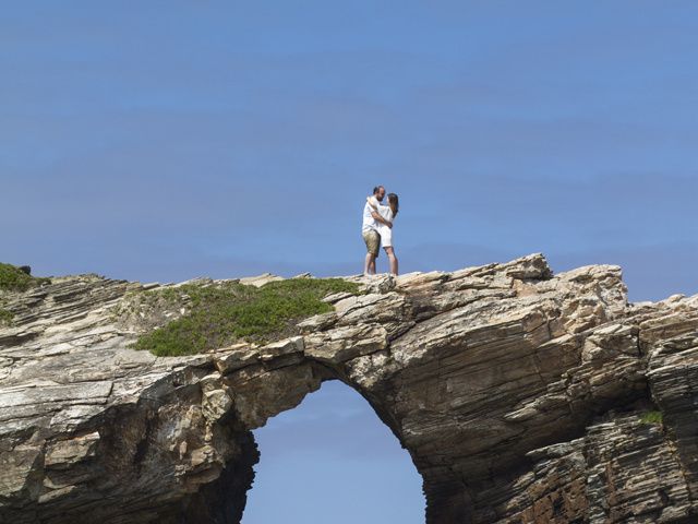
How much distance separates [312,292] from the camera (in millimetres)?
66875

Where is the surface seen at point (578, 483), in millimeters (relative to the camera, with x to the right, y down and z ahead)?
(7840, 7542, 61438)

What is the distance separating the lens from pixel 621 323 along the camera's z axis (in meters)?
62.6

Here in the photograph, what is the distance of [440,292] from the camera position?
65.2 metres

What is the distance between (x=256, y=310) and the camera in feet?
216

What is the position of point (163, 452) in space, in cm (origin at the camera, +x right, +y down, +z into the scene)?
(-643, 658, 6219)

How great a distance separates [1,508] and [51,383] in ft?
15.8

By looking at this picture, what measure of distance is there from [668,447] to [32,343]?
2351cm

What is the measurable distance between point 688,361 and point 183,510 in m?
19.2

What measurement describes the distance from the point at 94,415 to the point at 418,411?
443 inches

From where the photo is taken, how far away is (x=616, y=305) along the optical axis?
6462cm

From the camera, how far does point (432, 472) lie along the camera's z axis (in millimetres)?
64938

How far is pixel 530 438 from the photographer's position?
62844 mm

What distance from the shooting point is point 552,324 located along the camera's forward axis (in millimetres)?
62625

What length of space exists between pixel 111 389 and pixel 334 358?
25.5ft

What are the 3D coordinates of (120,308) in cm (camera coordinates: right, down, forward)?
(-865, 176, 6812)

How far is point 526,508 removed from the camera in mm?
62406

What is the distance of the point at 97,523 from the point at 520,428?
1505cm
